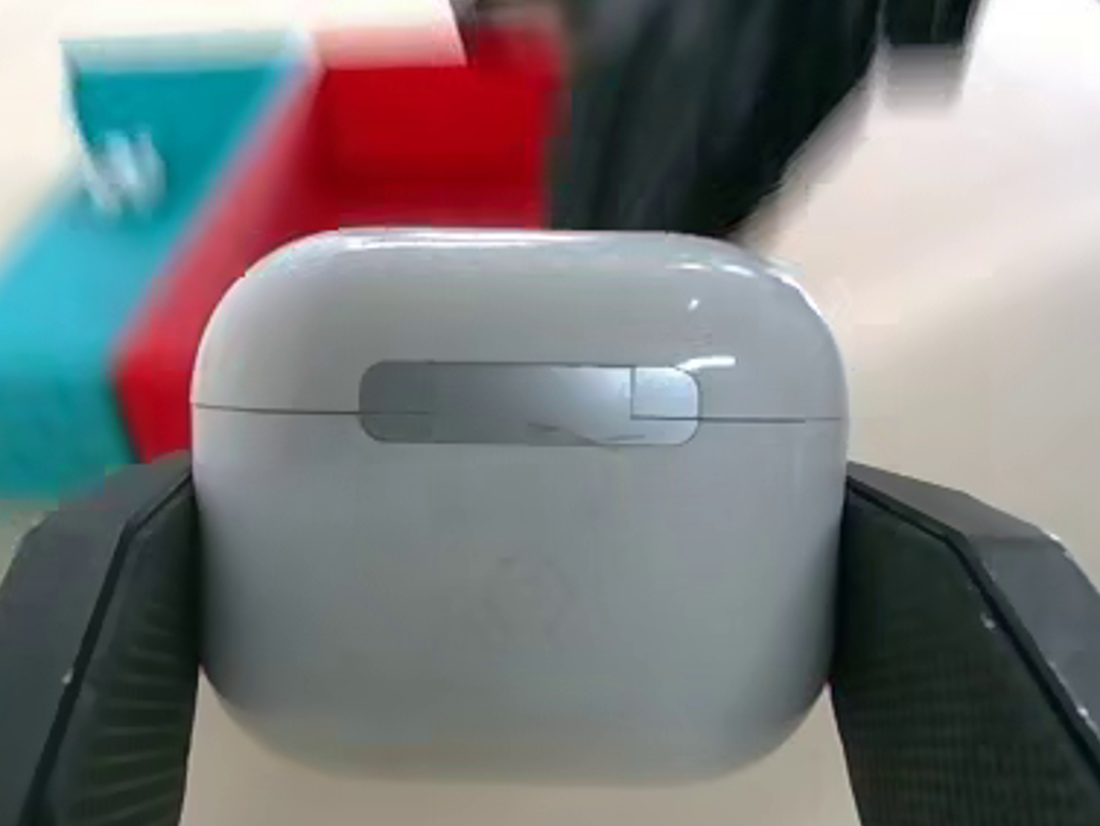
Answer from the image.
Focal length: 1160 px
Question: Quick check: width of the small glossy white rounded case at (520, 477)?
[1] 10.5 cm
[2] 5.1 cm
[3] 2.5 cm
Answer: 2

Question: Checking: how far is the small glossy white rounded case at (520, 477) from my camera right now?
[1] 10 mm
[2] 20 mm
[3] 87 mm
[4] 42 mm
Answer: 3

